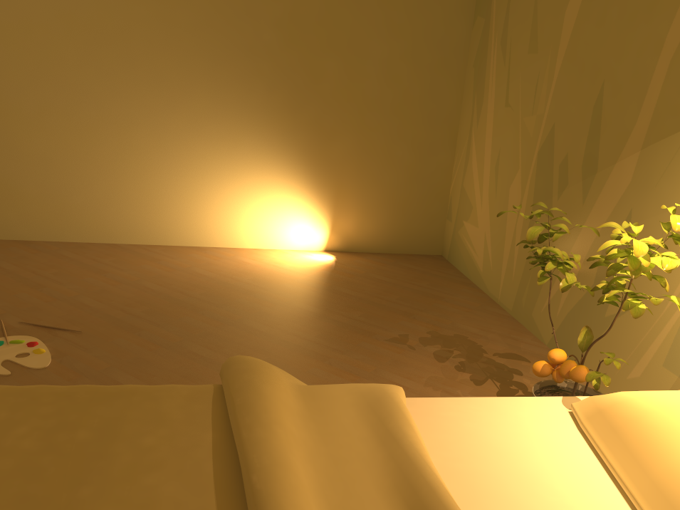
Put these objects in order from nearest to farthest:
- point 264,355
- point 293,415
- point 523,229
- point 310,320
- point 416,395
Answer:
point 293,415, point 416,395, point 264,355, point 310,320, point 523,229

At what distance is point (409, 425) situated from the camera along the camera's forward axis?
1.44m

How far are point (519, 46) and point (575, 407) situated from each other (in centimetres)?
250

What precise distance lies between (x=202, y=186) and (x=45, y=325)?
1644 mm

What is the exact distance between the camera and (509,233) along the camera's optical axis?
11.9 feet

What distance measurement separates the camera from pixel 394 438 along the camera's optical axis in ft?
4.59

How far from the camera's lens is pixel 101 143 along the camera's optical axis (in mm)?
4060

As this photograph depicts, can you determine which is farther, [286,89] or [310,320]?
[286,89]

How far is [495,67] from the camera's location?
153 inches

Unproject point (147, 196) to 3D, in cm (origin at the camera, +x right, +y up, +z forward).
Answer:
(-129, 39, 421)

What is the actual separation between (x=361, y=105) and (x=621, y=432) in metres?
3.18

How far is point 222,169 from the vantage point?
4.24 metres

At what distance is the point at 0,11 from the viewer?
375cm

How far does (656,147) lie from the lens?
2440mm

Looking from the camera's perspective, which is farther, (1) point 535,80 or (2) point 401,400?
(1) point 535,80

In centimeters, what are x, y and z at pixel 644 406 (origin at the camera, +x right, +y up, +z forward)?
(72, -36, 151)

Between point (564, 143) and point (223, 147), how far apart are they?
2.19 metres

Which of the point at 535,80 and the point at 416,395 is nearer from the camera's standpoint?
the point at 416,395

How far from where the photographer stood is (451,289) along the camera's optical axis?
3931mm

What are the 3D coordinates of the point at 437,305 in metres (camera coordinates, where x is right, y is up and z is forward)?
(0.56, -0.29, 3.63)

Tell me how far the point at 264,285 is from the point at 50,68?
1905 mm

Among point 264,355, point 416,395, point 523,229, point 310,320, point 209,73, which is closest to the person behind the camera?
point 416,395

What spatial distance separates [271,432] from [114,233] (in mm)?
3275
